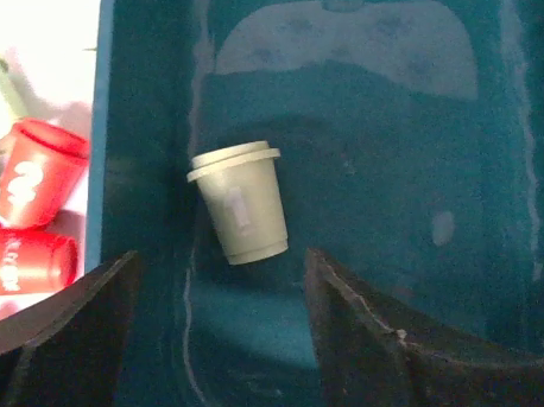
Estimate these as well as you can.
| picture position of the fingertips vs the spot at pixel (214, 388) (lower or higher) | higher |
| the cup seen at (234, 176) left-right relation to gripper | right |
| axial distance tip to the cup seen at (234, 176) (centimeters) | 4.0 |
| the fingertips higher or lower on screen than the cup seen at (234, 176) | lower |
